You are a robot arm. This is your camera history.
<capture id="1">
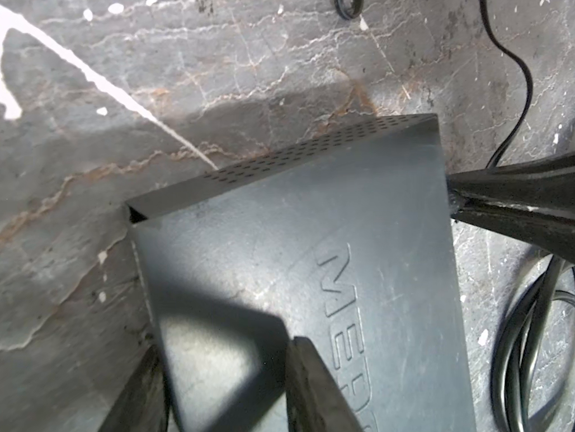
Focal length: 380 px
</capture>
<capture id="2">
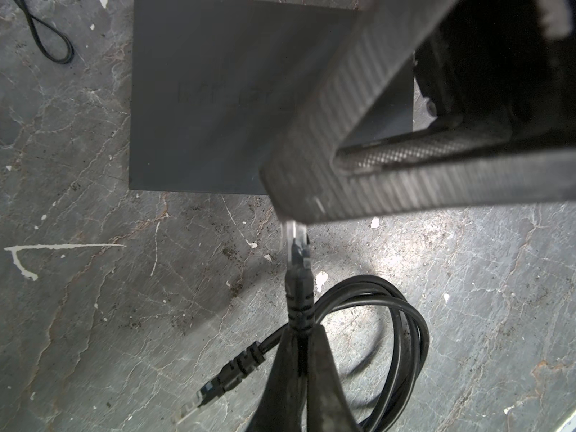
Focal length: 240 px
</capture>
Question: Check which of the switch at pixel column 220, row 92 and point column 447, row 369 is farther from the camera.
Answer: point column 447, row 369

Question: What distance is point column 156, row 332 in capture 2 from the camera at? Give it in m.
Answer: 0.165 metres

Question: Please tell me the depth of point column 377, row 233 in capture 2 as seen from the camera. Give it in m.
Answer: 0.164 metres

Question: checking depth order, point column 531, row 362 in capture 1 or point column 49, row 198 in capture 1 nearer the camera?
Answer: point column 49, row 198 in capture 1

